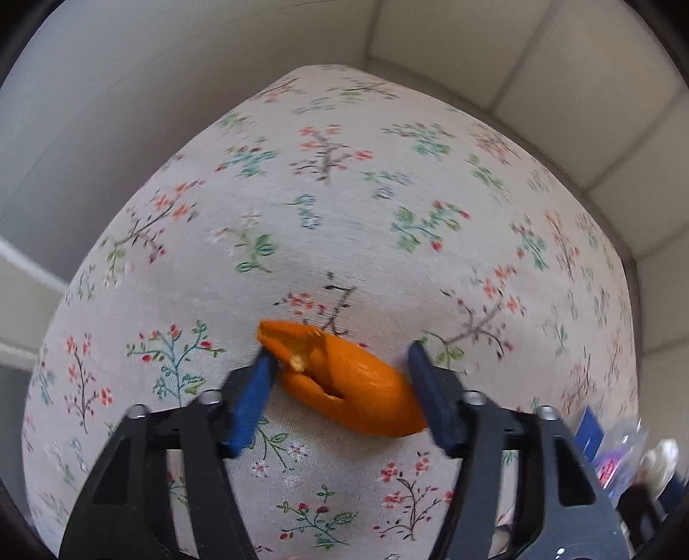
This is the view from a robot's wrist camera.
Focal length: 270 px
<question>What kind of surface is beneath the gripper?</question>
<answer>A white cloth with a floral pattern</answer>
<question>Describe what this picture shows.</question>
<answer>A gripper with dark jaws and blue inner tips is around an orange, carrot-like object with a split in one end, above a white cloth with a floral print, with a few partly visible items at the lower right.</answer>
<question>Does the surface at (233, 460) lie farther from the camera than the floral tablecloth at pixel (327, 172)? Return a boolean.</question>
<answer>False</answer>
